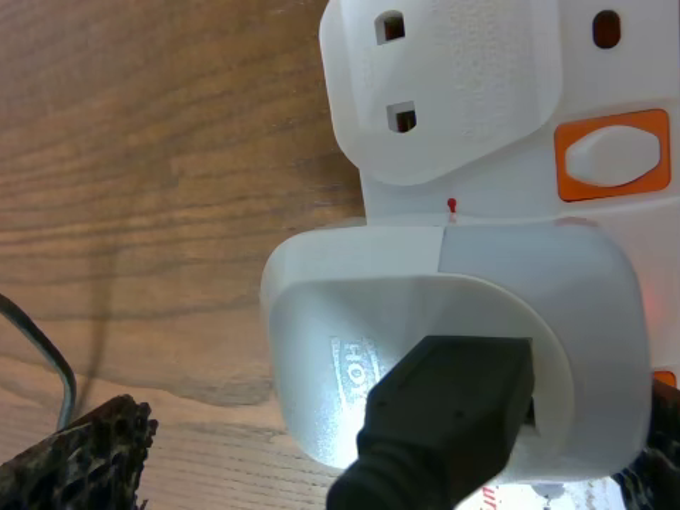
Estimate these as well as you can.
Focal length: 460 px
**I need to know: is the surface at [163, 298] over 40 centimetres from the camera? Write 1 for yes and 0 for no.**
0

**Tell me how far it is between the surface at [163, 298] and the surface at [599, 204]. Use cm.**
Somewhere around 15.4 centimetres.

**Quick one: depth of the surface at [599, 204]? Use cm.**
Somewhere near 8.8 centimetres.

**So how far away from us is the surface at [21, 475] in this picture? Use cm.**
Close to 6.7 centimetres.

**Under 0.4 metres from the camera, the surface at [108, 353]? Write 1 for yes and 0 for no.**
1

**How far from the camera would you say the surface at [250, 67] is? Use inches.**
Estimated at 5.7 inches.

